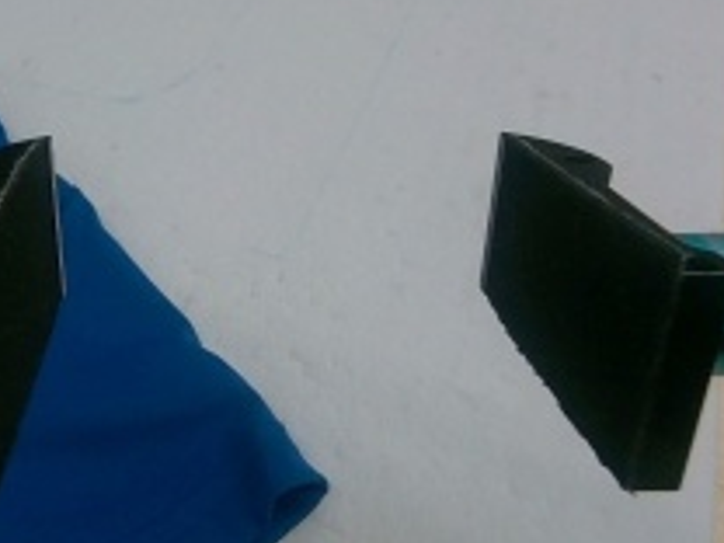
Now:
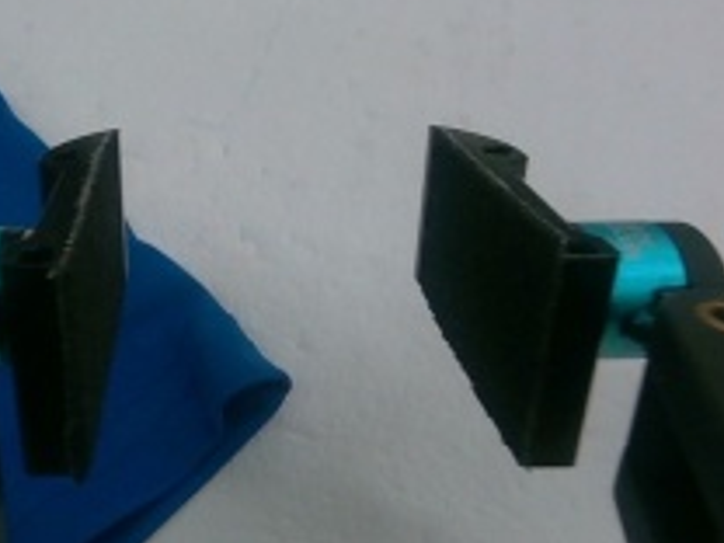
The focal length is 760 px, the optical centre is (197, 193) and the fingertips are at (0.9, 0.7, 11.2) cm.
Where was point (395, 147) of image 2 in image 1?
[423, 292]
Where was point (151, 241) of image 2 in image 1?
[213, 350]
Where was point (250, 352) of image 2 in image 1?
[297, 457]
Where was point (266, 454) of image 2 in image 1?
out of view
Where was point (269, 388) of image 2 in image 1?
[310, 489]
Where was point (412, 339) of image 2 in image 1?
[429, 460]
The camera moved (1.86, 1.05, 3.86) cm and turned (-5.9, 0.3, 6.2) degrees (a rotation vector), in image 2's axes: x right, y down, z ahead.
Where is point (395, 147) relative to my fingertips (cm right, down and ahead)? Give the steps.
In image 1: (423, 292)
Lens distortion: small
With the camera's turn undone = (423, 292) rotated by (5.9, -0.3, -6.2) degrees = (422, 189)
Parallax in y = 189 - 147 = 42 px
Pixels from centre = 189 - 193 = -4 px
Depth = (focal length · move down - pixels from centre · move ahead) / parallax = (760 · 1.05 - (-4) · 3.86) / 42 = (798 - (-15.44)) / 42 = 813.44 / 42 = 19.4 cm
Right of the camera = (x - centre x) · depth / focal length = (395 - 197) · 19.4 / 760 = 5.1 cm
Down from the camera = (y - centre y) · depth / focal length = (147 - 193) · 19.4 / 760 = -1.2 cm
Offset = (right, down, depth) - fingertips = (5.1, -1.2, 19.4) - (0.9, 0.7, 11.2) = (4.2, -1.9, 8.2) cm
Between the fingers? no
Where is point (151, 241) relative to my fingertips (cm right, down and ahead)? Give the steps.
In image 1: (213, 350)
Lens distortion: small
With the camera's turn undone = (213, 350) rotated by (5.9, -0.3, -6.2) degrees = (221, 268)
Parallax in x = 221 - 151 = 70 px
Pixels from centre = 221 - 197 = 24 px
Depth = (focal length · move right - pixels from centre · move ahead) / parallax = (760 · 1.86 - 24 · 3.86) / 70 = (1413.6 - 92.64) / 70 = 1320.96 / 70 = 18.9 cm
Right of the camera = (x - centre x) · depth / focal length = (151 - 197) · 18.9 / 760 = -1.1 cm
Down from the camera = (y - centre y) · depth / focal length = (241 - 193) · 18.9 / 760 = 1.2 cm
Offset = (right, down, depth) - fingertips = (-1.1, 1.2, 18.9) - (0.9, 0.7, 11.2) = (-2.0, 0.5, 7.7) cm
Between the fingers? no
